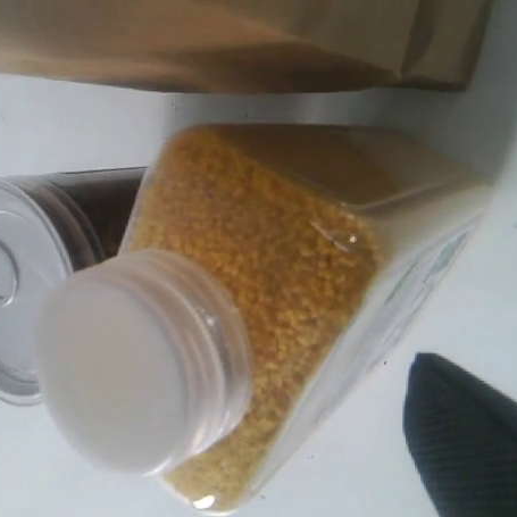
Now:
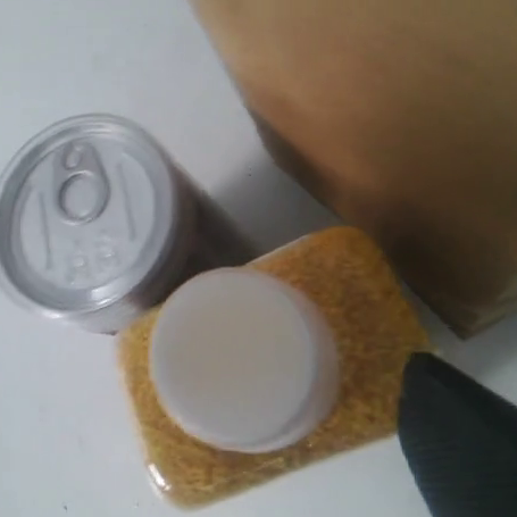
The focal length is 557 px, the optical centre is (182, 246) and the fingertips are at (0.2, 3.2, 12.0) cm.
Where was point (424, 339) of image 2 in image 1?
[308, 200]
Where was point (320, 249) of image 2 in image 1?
[168, 176]
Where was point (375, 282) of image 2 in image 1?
[231, 175]
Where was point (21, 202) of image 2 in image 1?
out of view
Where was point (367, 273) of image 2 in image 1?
[219, 170]
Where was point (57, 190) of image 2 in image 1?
out of view
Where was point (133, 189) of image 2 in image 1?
[23, 234]
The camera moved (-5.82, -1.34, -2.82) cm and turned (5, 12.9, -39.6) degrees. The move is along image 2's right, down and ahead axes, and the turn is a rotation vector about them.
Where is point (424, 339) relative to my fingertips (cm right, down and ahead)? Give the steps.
Match in image 1: (308, 200)
Lens distortion: small
Corrected for the turn = (308, 200) rotated by (-5, -12.9, 39.6) degrees = (174, 293)
Parallax in x = 174 - 424 = -250 px
Pixels from centre = 174 - 182 = -8 px
Depth = (focal length * move right - pixels from centre * move ahead) / parallax = (557 * (-5.82) - (-8) * (-2.82)) / (-250) = (-3241.74 - 22.56) / (-250) = -3264.3 / (-250) = 13.1 cm
Right of the camera = (x - centre x) * depth / focal length = (424 - 182) * 13.1 / 557 = 5.7 cm
Down from the camera = (y - centre y) * depth / focal length = (339 - 246) * 13.1 / 557 = 2.2 cm
Offset = (right, down, depth) - fingertips = (5.7, 2.2, 13.1) - (0.2, 3.2, 12.0) = (5.5, -1.0, 1.1) cm
Would closing now pinch that exact spot? no
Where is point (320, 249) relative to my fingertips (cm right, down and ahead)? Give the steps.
Match in image 1: (168, 176)
Lens distortion: small
Corrected for the turn = (168, 176) rotated by (-5, -12.9, 39.6) degrees = (83, 185)
Parallax in x = 83 - 320 = -237 px
Pixels from centre = 83 - 182 = -99 px
Depth = (focal length * move right - pixels from centre * move ahead) / parallax = (557 * (-5.82) - (-99) * (-2.82)) / (-237) = (-3241.74 - 279.18) / (-237) = -3520.92 / (-237) = 14.9 cm
Right of the camera = (x - centre x) * depth / focal length = (320 - 182) * 14.9 / 557 = 3.7 cm
Down from the camera = (y - centre y) * depth / focal length = (249 - 246) * 14.9 / 557 = 0.1 cm
Offset = (right, down, depth) - fingertips = (3.7, 0.1, 14.9) - (0.2, 3.2, 12.0) = (3.5, -3.1, 2.9) cm
Would closing now pinch that exact spot? no
